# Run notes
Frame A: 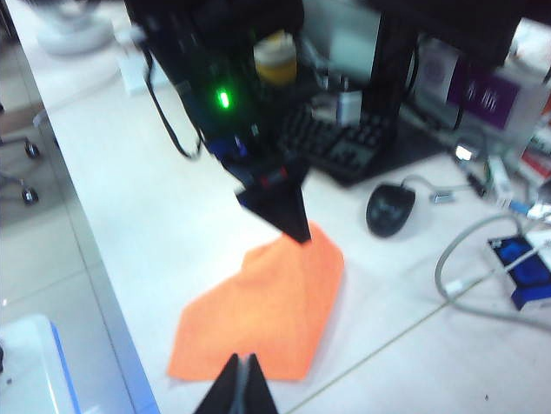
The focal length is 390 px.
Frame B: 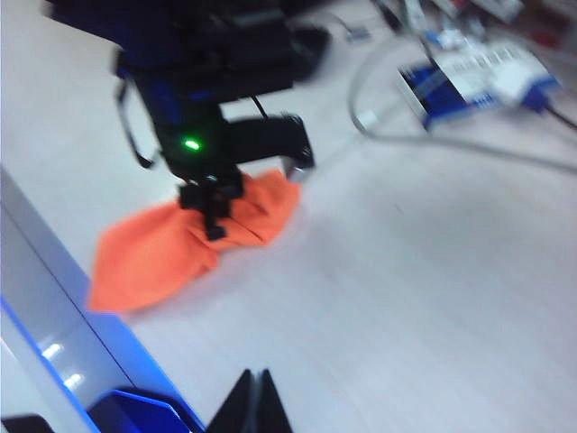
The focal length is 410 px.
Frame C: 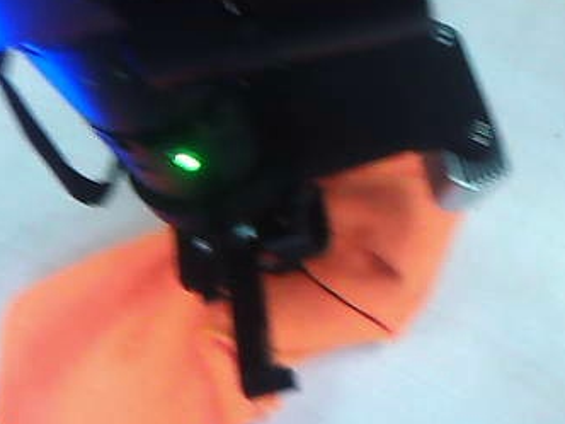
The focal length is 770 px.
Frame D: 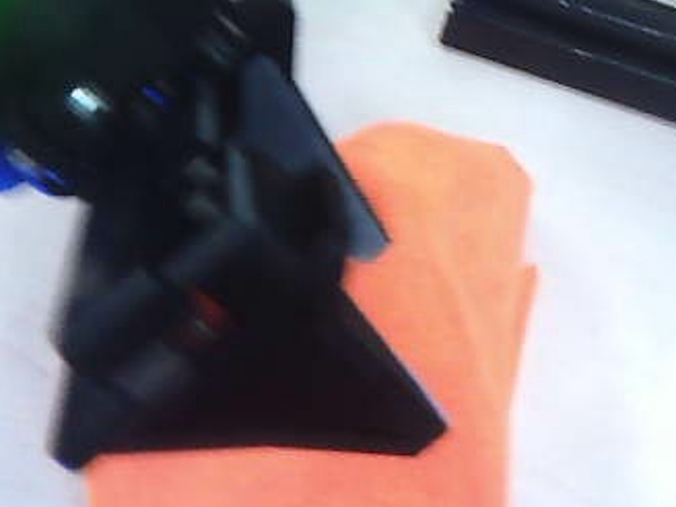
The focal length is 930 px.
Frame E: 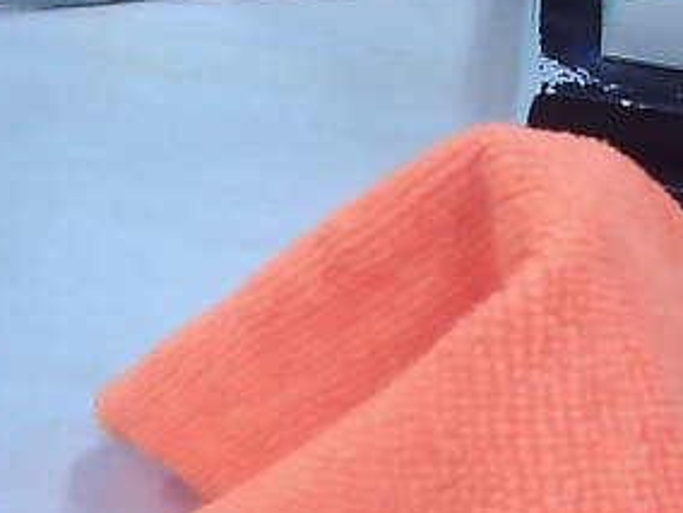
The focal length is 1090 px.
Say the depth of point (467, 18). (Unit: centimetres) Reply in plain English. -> Its depth is about 47.7 centimeters.
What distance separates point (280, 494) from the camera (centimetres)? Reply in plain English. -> Around 15.4 centimeters.
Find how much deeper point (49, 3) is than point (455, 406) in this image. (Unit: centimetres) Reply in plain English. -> 31.5 centimeters behind.
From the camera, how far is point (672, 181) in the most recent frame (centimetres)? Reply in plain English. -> It's 33.5 centimeters away.
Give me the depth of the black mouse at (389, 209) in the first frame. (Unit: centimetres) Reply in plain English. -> That's 55.8 centimeters.
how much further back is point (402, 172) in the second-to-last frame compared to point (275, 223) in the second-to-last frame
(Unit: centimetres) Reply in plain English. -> I'd say 26.0 centimeters.
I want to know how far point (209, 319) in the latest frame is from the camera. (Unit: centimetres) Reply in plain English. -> It's 20.8 centimeters away.
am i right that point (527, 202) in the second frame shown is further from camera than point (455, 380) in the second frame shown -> yes
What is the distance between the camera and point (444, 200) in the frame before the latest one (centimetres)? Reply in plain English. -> Point (444, 200) in the frame before the latest one sits about 41.6 centimeters away.
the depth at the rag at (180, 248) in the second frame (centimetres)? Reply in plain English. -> 40.8 centimeters.
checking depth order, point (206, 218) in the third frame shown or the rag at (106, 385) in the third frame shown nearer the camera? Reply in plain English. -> Point (206, 218) in the third frame shown is in front.
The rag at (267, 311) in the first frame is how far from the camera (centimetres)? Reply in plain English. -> Depth: 49.1 centimeters.
